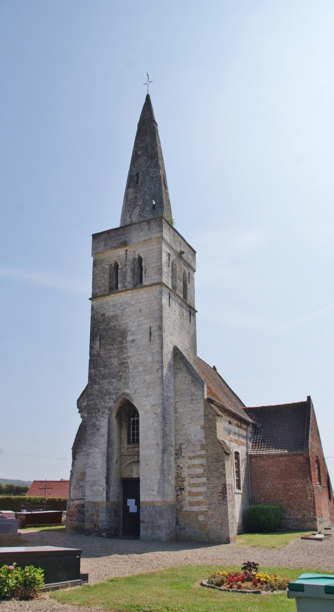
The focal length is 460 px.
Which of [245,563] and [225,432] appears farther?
[225,432]

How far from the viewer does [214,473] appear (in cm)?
1914

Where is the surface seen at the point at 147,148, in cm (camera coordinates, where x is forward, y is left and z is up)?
(2580, 108, 875)

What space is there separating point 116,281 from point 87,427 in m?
7.20

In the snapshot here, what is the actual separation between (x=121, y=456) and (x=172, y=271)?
9.14 m

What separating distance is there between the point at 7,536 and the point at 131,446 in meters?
9.41

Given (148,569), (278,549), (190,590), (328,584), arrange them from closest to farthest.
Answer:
1. (328,584)
2. (190,590)
3. (148,569)
4. (278,549)

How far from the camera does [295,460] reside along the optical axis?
24.0 meters

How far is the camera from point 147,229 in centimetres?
2256

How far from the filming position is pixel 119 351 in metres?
21.6

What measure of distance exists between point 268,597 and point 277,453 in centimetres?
1656

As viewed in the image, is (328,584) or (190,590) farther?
(190,590)

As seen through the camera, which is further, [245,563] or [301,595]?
[245,563]

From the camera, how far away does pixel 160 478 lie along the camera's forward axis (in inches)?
741

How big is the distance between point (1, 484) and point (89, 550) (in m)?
39.9

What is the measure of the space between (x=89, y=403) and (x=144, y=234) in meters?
8.48

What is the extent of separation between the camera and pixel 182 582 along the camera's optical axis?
10133mm

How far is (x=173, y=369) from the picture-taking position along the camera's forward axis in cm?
2130

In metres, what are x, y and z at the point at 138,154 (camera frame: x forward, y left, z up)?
(25.72, 1.56, 8.40)

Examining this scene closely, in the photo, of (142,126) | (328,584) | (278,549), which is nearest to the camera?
(328,584)

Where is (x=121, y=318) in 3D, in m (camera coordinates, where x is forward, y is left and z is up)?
(22.11, 2.15, -0.59)

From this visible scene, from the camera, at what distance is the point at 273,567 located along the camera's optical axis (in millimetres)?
12094

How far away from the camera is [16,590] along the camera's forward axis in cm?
846
